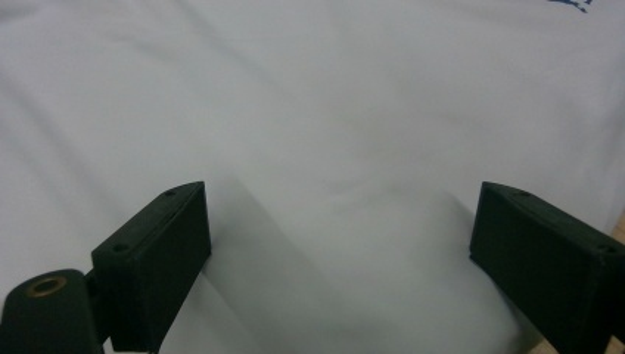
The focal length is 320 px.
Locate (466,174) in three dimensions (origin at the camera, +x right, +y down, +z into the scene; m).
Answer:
(0.068, -0.001, 0.142)

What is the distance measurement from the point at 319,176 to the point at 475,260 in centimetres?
6.8

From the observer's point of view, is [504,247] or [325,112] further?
[325,112]

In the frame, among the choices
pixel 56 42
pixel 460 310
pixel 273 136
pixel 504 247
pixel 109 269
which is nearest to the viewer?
pixel 109 269

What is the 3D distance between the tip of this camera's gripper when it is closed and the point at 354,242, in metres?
0.029

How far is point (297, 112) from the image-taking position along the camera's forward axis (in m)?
0.154

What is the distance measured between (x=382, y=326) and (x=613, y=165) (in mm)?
124

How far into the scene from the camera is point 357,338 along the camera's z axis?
0.118 meters

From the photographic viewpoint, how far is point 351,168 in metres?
0.143

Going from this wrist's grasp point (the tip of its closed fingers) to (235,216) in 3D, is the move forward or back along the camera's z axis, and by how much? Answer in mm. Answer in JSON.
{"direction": "forward", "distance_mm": 23}

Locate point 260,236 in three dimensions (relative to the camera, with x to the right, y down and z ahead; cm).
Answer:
(-2.1, 2.5, 13.2)

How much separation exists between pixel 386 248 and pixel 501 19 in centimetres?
14.3

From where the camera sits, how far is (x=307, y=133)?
0.491 ft

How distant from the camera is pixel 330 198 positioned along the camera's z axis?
0.452 ft

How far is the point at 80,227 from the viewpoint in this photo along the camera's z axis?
131 mm

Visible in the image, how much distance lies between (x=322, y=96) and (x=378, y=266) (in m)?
0.083

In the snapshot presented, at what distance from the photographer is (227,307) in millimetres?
121

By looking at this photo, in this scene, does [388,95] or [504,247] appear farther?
[388,95]

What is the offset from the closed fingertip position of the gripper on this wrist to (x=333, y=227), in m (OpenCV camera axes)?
(0.000, 0.015, 0.021)

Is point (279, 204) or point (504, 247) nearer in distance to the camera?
point (504, 247)

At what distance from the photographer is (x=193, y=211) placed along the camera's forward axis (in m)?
0.087

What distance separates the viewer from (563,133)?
14.7 cm

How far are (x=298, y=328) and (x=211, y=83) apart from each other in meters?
0.120

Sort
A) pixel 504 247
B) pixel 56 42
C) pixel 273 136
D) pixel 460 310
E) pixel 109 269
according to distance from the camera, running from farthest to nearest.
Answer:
pixel 56 42 → pixel 273 136 → pixel 460 310 → pixel 504 247 → pixel 109 269

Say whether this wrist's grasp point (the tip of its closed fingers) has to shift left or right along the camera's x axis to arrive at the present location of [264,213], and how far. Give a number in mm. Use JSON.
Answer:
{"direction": "left", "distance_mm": 29}

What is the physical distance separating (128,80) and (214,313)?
0.124m

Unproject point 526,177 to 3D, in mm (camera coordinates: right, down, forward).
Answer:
(95, 0, 140)
